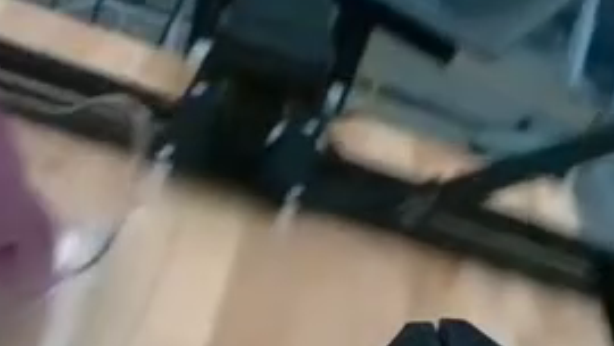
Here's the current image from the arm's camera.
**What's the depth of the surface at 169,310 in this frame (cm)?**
51.4 centimeters.

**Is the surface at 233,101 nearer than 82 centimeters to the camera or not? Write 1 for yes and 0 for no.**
1

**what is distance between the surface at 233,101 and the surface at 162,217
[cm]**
10.8 centimeters.

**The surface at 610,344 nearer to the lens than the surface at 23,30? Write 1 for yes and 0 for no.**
1

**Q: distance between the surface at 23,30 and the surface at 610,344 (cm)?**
62.5 centimeters.

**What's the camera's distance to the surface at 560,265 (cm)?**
67.7 centimeters.

